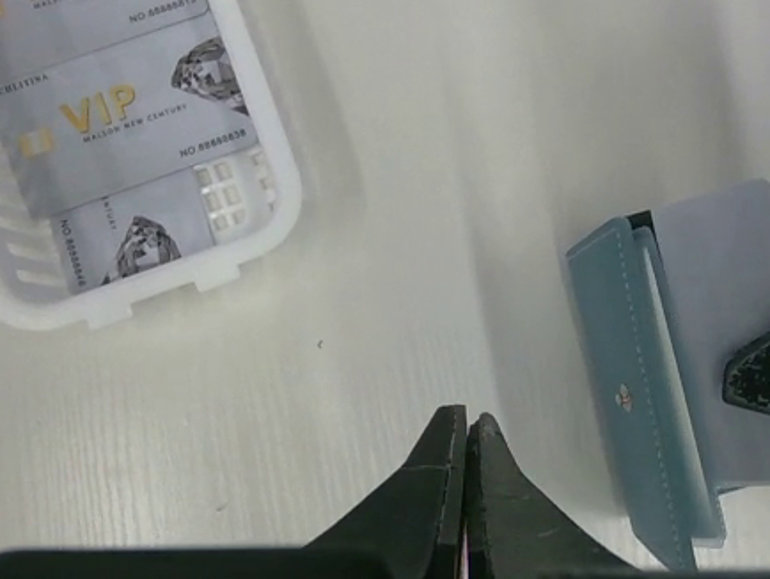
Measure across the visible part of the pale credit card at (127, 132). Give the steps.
Actual size ≈ 5.1 cm
Edge pixels: (99, 52), (144, 181)
Size in pixels = sqrt((144 - 99)^2 + (181 - 52)^2) = 137 px
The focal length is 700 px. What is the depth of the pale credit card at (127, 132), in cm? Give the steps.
Depth = focal length * actual size / size in pixels = 700 * 5.1 / 137 = 26.1 cm
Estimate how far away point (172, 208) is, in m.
0.254
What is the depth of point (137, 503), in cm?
25.0
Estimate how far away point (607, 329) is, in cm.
22.2
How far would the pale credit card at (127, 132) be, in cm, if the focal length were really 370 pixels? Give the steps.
Depth = focal length * actual size / size in pixels = 370 * 5.1 / 137 = 13.8 cm
